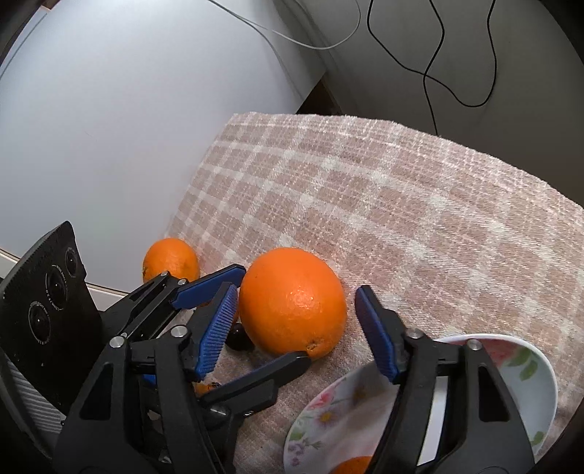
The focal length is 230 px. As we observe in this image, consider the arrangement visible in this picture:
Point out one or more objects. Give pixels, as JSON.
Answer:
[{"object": "floral bowl", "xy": [533, 368]}, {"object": "small orange fruit", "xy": [354, 465]}]

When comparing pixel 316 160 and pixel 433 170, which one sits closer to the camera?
pixel 433 170

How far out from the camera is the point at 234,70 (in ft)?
0.969

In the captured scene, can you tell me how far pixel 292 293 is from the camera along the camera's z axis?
0.105 metres

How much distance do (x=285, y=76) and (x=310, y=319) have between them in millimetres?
441

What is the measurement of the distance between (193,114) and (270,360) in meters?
0.335

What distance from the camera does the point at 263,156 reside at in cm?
23.2

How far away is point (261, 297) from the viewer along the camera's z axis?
0.367ft

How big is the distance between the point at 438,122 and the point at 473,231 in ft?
1.243

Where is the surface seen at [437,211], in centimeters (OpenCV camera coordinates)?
(9.8, -1.3, 13.0)

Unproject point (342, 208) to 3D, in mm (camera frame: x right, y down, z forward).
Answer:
(37, -17, 168)

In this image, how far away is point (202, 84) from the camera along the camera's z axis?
27.1 cm

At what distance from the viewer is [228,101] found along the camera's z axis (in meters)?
0.316

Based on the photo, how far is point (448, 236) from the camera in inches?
4.80

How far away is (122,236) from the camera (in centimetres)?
26.8

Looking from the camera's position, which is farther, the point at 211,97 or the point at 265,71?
the point at 265,71

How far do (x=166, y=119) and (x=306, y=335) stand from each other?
1.059ft

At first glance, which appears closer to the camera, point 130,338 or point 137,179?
point 130,338
